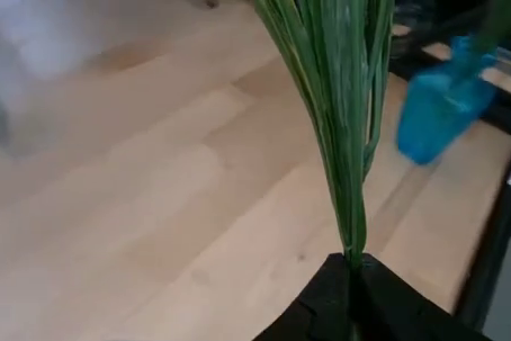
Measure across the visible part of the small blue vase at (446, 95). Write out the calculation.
True size ~ 13.2 cm
Edges: (397, 146), (490, 52)
Size in pixels = sqrt((490 - 397)**2 + (146 - 52)**2) = 132 px
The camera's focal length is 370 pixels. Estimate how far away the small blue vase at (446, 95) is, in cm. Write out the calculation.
Depth = focal length * true size / size in pixels = 370 * 13.2 / 132 = 37.0 cm
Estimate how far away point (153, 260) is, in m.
0.282
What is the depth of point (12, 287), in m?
0.246
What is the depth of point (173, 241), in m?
0.296
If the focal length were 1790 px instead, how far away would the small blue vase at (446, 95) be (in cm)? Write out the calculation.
Depth = focal length * true size / size in pixels = 1790 * 13.2 / 132 = 179.0 cm
